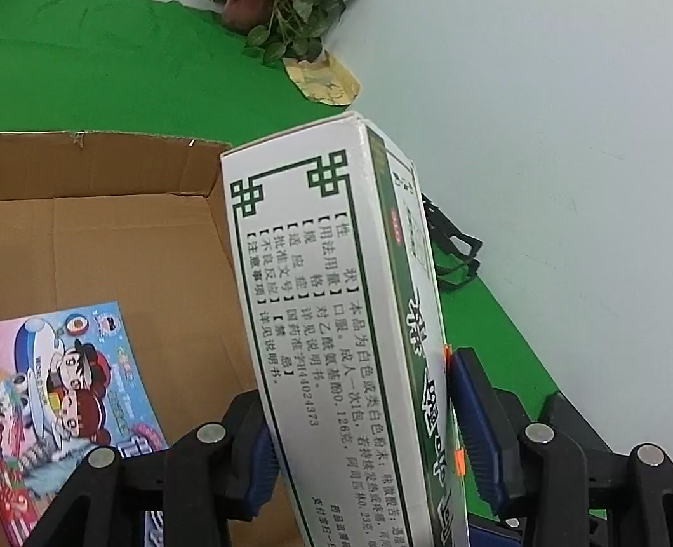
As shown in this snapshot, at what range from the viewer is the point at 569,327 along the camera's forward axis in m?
0.498

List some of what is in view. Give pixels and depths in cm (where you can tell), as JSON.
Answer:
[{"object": "open cardboard carton", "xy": [134, 259], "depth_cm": 32.1}, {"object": "colourful packet", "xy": [57, 399]}, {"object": "white-and-green medicine box", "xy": [357, 355], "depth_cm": 8.3}]

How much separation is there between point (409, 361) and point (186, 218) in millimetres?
346

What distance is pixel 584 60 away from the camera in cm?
40.7

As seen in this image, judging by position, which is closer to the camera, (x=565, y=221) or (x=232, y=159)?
(x=232, y=159)

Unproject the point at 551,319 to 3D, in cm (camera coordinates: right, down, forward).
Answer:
(31.8, 7.3, 51.9)

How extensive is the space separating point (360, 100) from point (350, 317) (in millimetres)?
764

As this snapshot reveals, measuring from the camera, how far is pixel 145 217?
1.140 feet

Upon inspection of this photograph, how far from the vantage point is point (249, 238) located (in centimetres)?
8.9

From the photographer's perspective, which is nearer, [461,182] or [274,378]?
[274,378]

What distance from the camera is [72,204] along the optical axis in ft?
1.012

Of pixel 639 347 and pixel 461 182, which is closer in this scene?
pixel 639 347

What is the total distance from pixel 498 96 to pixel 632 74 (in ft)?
0.715

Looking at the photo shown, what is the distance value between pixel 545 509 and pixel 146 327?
307mm

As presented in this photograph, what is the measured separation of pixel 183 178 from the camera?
37.6 centimetres

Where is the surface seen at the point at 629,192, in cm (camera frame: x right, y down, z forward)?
(38.6, -10.4, 40.4)

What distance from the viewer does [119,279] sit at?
0.302 metres

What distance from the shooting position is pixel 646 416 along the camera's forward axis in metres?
0.408
